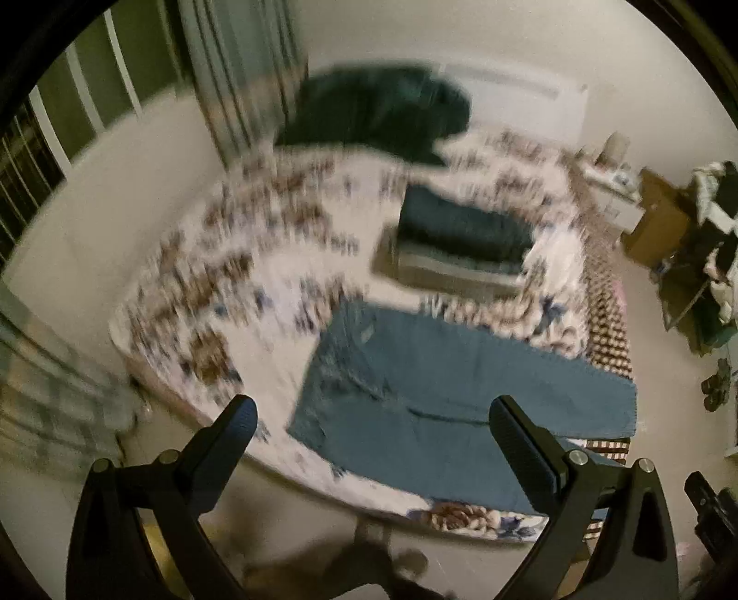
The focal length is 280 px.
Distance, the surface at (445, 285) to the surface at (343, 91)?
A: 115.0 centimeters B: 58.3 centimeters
A: 115.0 centimeters
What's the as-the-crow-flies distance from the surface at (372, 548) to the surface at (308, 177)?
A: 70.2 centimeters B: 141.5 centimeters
B: 141.5 centimeters
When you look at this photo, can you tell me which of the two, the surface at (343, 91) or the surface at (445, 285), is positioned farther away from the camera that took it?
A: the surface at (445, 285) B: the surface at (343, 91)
B: the surface at (343, 91)
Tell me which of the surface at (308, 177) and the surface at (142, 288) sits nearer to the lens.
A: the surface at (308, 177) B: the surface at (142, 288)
B: the surface at (142, 288)
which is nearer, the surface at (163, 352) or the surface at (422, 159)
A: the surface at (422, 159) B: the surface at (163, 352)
B: the surface at (163, 352)
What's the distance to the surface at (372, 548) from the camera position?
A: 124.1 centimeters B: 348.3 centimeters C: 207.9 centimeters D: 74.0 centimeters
D: 74.0 centimeters
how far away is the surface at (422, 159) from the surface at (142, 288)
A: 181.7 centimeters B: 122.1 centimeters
B: 122.1 centimeters
